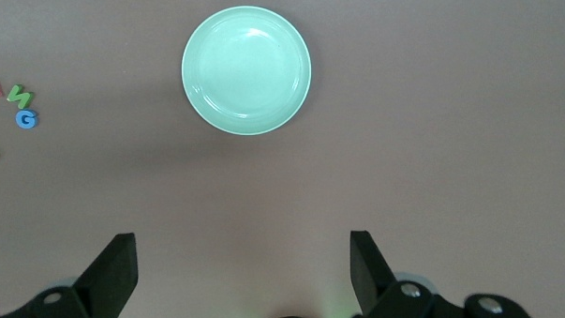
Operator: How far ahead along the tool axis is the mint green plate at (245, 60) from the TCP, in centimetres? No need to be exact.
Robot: Approximately 42 cm.
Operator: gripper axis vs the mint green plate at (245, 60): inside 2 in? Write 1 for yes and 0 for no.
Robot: 0
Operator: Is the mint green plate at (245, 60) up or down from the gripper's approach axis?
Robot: Up.
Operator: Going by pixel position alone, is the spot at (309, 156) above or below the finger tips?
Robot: Above.
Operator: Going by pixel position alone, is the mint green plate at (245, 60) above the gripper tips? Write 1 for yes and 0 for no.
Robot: 1.
